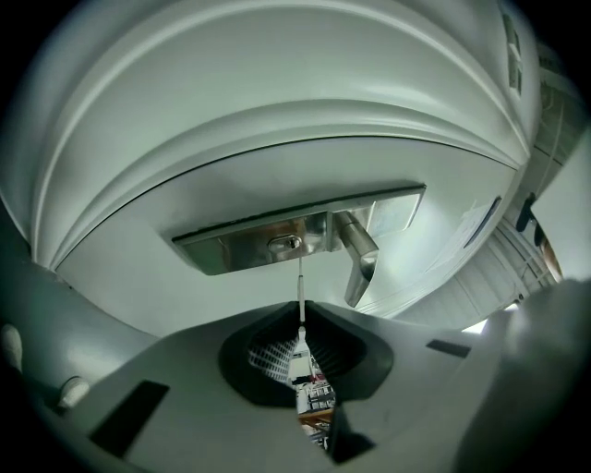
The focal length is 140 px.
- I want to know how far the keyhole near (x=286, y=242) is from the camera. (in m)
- Maybe 0.151 m.
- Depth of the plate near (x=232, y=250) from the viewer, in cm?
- 14.6 cm from the camera.
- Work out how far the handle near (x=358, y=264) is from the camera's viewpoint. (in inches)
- The camera is 4.9 in from the handle near (x=358, y=264).
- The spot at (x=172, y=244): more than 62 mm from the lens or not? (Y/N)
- Y
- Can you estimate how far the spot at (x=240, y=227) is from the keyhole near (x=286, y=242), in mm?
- That's roughly 51 mm.
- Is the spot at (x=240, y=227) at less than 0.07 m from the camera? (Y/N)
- N
